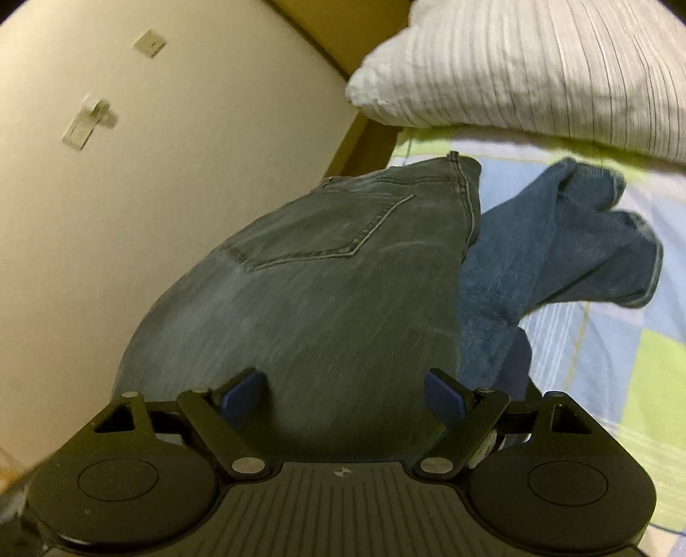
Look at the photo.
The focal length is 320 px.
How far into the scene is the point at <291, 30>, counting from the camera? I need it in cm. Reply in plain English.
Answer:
The distance from the camera to the point at <291, 30> is 110.0cm.
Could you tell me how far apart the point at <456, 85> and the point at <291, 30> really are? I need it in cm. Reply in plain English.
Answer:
The real-world distance between the point at <456, 85> and the point at <291, 30> is approximately 131.4cm.
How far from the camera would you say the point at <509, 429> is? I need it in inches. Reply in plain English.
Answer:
From where the picture was taken, the point at <509, 429> is about 3.1in away.
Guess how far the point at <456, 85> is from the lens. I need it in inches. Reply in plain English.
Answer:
The depth of the point at <456, 85> is 12.0in.
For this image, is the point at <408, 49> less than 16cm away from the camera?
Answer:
No.
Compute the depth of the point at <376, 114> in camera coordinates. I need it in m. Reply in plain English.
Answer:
From the lens, the point at <376, 114> is about 0.408m away.
